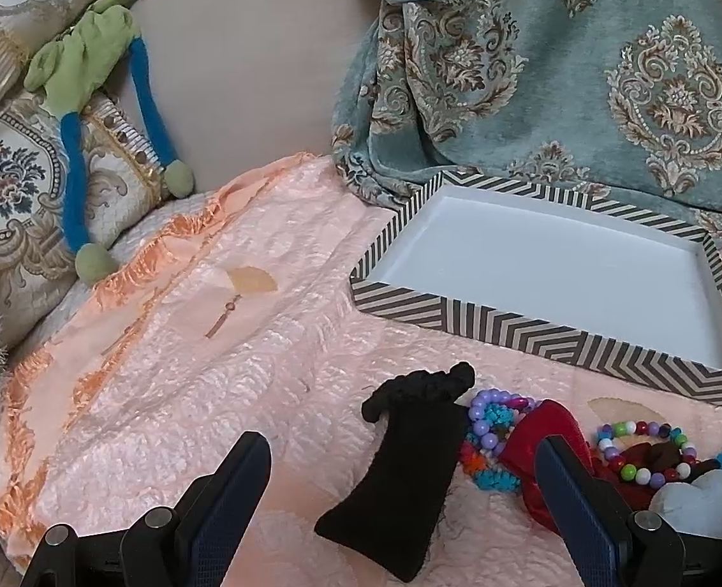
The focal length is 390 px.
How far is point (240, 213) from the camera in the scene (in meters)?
0.491

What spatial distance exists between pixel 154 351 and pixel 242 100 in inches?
19.09

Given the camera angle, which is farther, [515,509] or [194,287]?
[194,287]

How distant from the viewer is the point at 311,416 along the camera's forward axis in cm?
24.7

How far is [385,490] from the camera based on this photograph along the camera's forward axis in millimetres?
174

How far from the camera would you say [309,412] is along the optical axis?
0.815 feet

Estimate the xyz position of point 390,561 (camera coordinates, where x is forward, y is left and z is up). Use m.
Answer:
(0.156, -0.011, -0.126)

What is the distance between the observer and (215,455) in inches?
8.41

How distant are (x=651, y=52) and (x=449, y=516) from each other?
57.6 centimetres

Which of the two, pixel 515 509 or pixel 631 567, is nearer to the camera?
pixel 631 567

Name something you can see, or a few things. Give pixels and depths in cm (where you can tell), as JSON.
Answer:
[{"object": "black scrunchie", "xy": [402, 485], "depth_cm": 17.6}, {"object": "shallow striped tray", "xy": [542, 332], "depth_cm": 24.7}, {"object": "pink quilted cover", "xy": [185, 371]}, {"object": "purple bead bracelet", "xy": [488, 412]}, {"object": "green-and-blue soft toy", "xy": [89, 90]}, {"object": "multicolour bead bracelet", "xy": [647, 453]}]

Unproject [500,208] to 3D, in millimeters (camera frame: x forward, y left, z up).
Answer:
(431, -159, 101)

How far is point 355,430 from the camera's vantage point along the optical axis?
0.236 meters

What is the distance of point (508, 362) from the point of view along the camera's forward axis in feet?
0.869

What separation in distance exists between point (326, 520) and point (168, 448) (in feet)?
0.382

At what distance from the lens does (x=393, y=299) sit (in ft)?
0.987

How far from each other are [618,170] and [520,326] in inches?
12.52

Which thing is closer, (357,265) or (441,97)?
(357,265)
